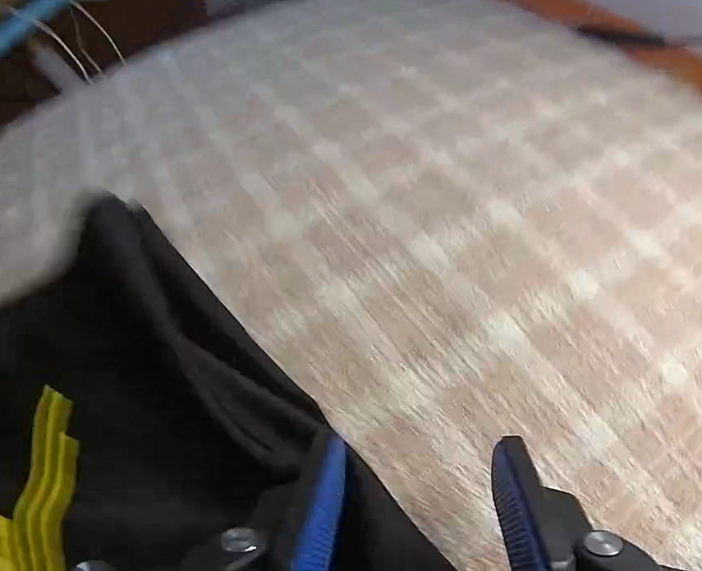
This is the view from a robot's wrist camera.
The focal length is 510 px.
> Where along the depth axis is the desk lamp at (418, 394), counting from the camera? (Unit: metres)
I can't spot any desk lamp.
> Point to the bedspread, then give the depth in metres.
(569, 270), 0.20 metres
